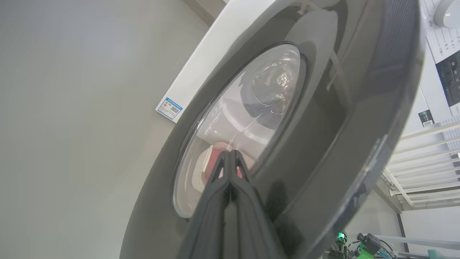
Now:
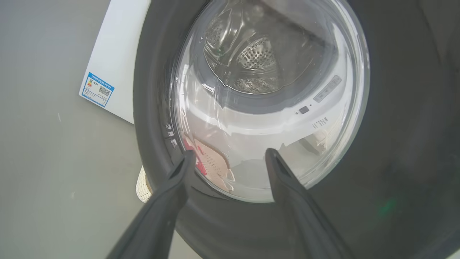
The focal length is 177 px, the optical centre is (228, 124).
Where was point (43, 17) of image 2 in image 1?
[131, 48]
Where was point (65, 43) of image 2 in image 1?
[146, 69]
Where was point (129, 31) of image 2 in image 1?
[200, 76]
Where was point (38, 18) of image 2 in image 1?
[128, 50]
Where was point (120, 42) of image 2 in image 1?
[192, 81]
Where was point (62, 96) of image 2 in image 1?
[144, 110]
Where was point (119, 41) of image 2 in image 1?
[191, 81]
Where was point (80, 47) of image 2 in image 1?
[156, 72]
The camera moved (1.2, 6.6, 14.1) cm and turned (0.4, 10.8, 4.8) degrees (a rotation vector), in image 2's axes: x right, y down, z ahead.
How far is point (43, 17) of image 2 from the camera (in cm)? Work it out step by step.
In image 1: (131, 48)
Lens distortion: too large to triangulate
Depth by eye ≈ 54.2 cm
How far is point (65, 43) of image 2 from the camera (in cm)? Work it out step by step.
In image 1: (146, 69)
Lens distortion: too large to triangulate
Depth by eye ≈ 55.5 cm
